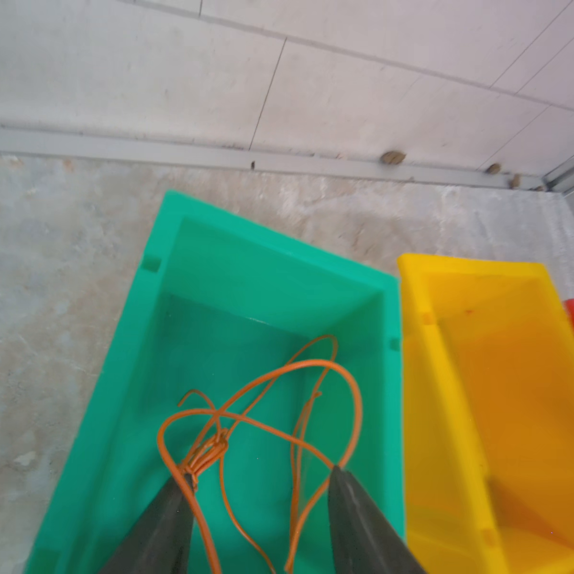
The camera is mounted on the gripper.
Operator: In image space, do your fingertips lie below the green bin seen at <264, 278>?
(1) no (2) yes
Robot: (2) yes
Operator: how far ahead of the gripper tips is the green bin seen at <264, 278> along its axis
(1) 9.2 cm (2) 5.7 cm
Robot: (1) 9.2 cm
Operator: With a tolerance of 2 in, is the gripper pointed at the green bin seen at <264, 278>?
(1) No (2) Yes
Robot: (2) Yes
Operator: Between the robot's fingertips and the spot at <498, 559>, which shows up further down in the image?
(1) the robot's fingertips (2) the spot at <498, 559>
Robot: (2) the spot at <498, 559>
